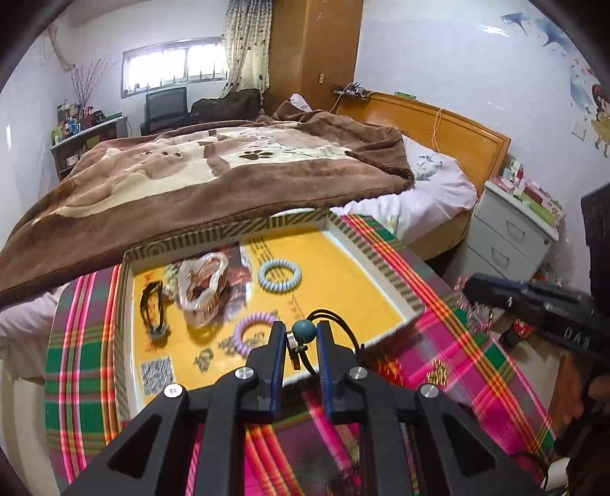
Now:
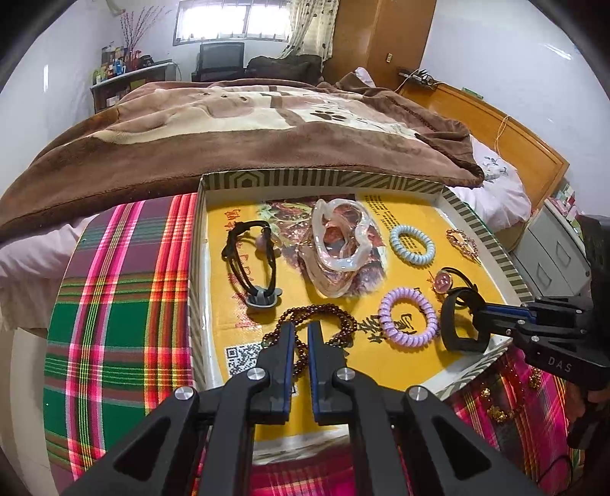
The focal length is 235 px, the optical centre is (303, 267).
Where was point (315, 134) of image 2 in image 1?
[236, 181]
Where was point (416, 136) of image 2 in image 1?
[346, 153]
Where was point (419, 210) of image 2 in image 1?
[303, 239]
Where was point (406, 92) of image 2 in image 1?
[343, 109]
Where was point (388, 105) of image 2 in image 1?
[322, 127]
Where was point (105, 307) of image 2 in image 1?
[78, 348]
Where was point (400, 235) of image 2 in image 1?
[270, 269]
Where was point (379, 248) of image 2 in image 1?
[248, 284]
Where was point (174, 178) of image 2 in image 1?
[118, 248]
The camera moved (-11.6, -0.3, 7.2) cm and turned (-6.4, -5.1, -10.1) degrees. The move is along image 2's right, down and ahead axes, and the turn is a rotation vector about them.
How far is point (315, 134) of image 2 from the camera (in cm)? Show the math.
Match in image 1: (236, 181)
Lens distortion: too large to triangulate
Depth by eye ≈ 53.2 cm
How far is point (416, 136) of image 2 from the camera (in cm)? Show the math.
Match in image 1: (346, 153)
Lens distortion: too large to triangulate
Depth by eye ≈ 84.0 cm
